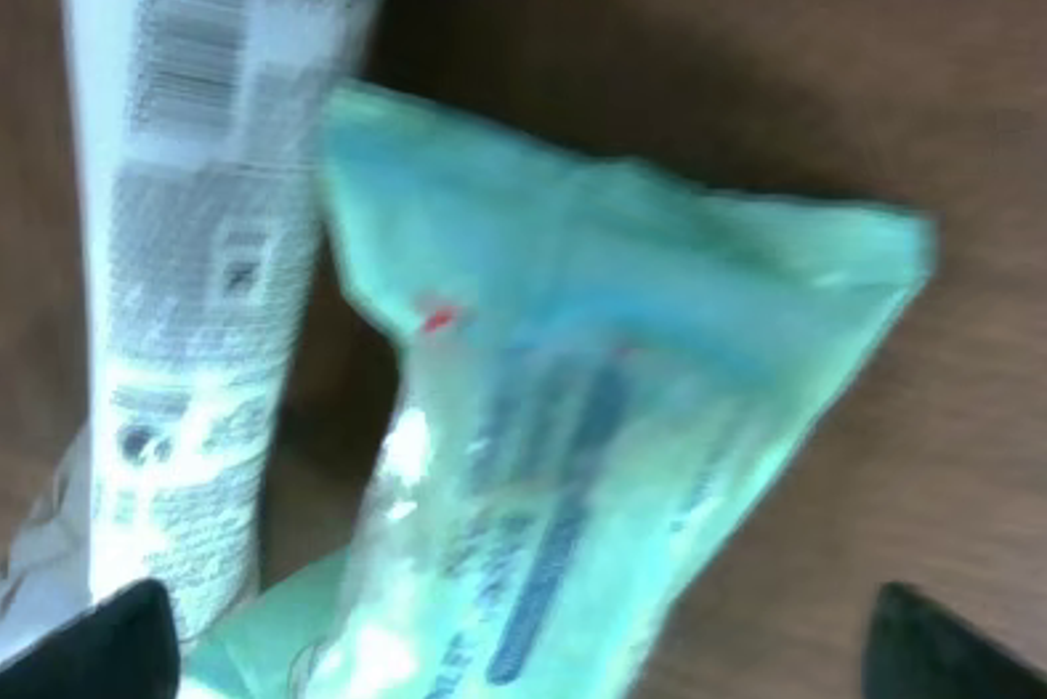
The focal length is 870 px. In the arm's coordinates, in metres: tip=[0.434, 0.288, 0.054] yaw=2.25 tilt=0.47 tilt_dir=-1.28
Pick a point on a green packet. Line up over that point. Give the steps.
Green packet: at (636, 317)
Where the gripper would land: (580, 542)
Error right in the picture ≈ 0.003 m
Error up in the picture ≈ 0.028 m
Picture right, in the arm's axes = (cos(yaw), sin(yaw)) = (cos(2.25), sin(2.25)) = (-0.628, 0.778)
Picture up, in the arm's axes = (-sin(yaw), cos(yaw)) = (-0.778, -0.628)
Move = error right × picture right + error up × picture up = 0.003 × (-0.628, 0.778) + 0.028 × (-0.778, -0.628) = (-0.024, -0.015) m
Goal = tip + move = (0.434, 0.288) + (-0.024, -0.015) = (0.410, 0.273) m
Length of the move = √((-0.024)² + (-0.015)²) = 0.028 m
Lined up to begin with (within 0.02 m)? 0.028 ≥ 0.02, so no
